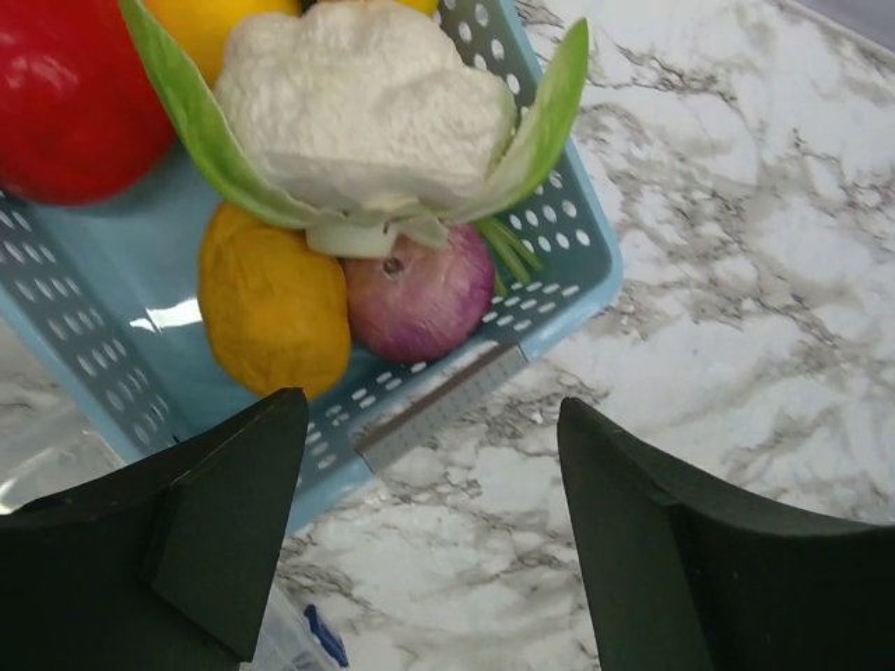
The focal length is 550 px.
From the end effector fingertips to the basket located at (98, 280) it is 7.2 inches.
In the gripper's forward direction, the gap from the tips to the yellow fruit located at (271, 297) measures 2.6 inches.
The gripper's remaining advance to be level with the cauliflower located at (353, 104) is 2.5 inches.
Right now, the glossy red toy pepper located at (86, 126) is 5.7 inches from the gripper tips.
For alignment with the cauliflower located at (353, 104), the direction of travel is left.
